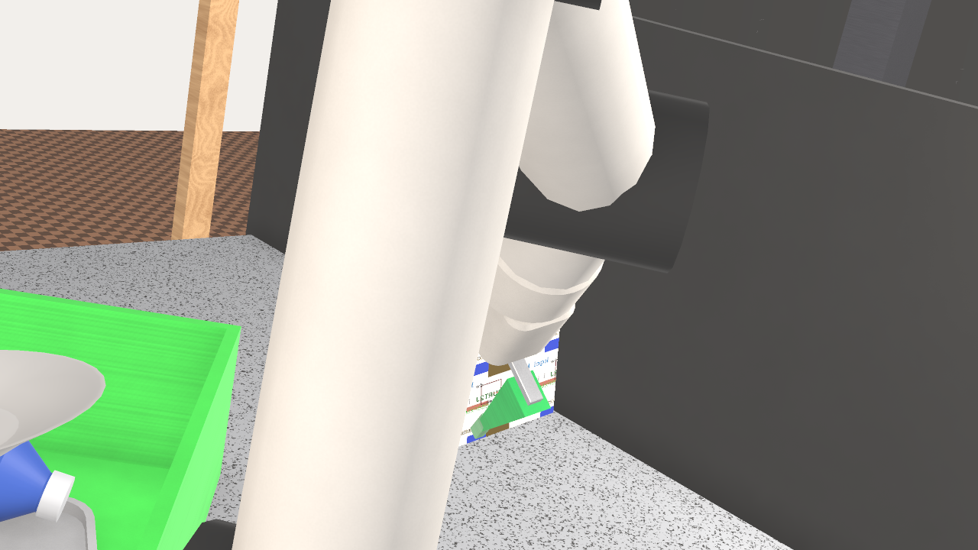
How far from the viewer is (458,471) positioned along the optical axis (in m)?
0.941

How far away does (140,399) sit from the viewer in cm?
83.0

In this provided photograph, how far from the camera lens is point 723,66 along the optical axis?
3.070 feet

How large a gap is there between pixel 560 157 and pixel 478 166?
15.5 centimetres

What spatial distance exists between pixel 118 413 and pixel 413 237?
1.850ft

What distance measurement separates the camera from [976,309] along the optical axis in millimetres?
808

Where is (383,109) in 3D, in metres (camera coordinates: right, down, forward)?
(-0.030, -0.047, 0.331)

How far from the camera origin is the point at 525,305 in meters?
0.641

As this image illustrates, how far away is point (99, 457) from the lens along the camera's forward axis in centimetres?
84.2

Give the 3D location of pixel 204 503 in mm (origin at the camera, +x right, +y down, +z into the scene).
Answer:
(-189, 151, 765)

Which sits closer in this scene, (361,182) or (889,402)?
(361,182)

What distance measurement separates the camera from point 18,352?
28.54 inches

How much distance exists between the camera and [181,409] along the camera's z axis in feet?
2.737

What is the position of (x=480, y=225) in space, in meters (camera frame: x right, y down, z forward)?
(-0.003, -0.015, 0.346)

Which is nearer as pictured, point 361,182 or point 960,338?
point 361,182

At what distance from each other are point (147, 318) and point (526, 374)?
0.931 ft

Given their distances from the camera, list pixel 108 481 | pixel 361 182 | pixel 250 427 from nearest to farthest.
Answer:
pixel 361 182
pixel 108 481
pixel 250 427

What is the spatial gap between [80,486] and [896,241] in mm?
609

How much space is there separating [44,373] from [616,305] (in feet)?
1.669

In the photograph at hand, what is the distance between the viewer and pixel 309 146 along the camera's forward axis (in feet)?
1.155

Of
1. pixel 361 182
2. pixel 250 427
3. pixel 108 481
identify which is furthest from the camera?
pixel 250 427

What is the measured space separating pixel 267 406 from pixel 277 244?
1.046 meters
